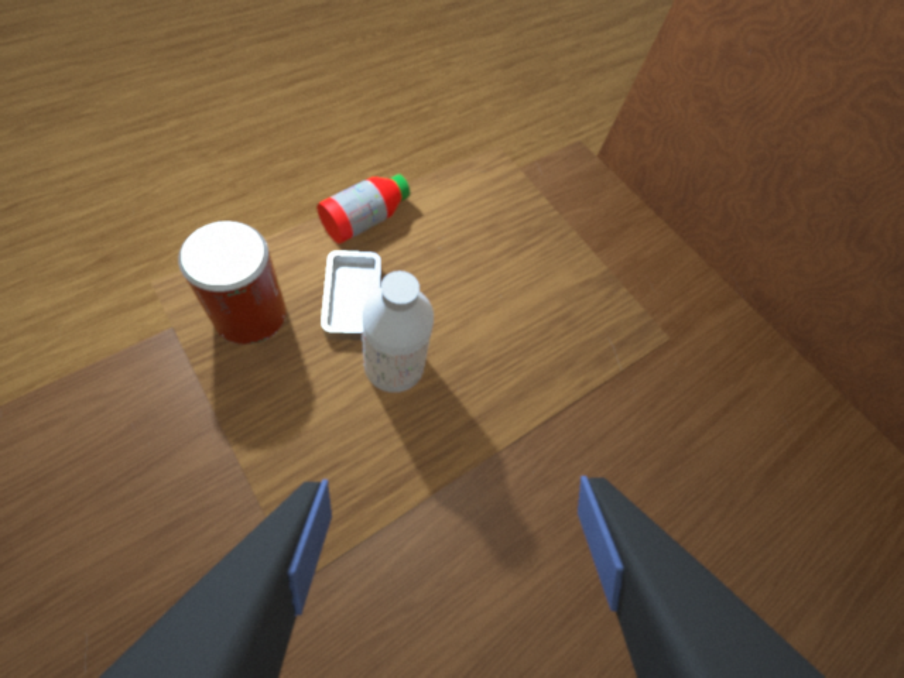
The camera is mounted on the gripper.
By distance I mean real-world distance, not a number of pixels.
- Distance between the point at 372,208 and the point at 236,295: 19.8cm
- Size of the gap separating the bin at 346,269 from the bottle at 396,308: 0.5cm
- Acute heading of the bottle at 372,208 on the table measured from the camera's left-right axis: 40°
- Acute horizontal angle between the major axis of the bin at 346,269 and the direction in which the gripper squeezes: 89°
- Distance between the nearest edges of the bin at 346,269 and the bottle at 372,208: 1.4cm
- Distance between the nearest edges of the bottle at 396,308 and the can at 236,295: 9.3cm
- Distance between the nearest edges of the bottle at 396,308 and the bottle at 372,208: 12.3cm
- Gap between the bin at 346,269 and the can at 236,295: 4.0cm
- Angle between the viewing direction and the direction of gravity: 28°
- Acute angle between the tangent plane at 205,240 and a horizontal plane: 0°
